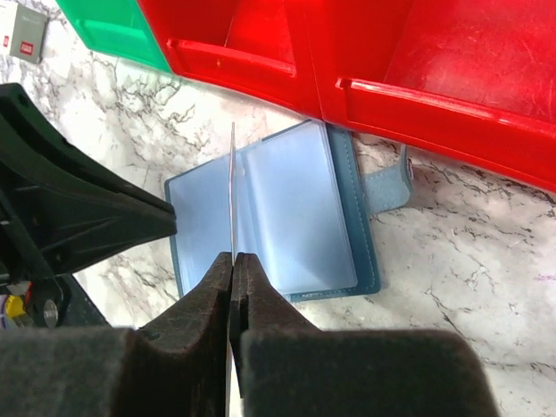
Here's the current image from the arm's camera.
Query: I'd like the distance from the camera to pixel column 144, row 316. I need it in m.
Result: 0.321
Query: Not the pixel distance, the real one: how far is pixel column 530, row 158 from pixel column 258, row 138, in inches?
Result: 6.1
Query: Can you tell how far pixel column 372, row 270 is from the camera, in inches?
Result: 7.9
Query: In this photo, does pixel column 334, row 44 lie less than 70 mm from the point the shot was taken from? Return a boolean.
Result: false
